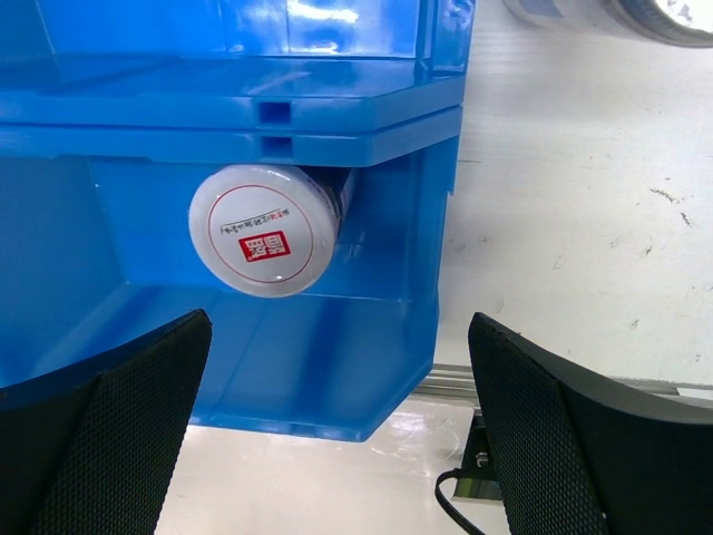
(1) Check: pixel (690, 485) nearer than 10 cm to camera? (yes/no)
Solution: yes
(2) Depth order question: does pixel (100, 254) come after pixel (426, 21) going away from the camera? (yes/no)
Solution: yes
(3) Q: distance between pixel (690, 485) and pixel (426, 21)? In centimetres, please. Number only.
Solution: 21.9
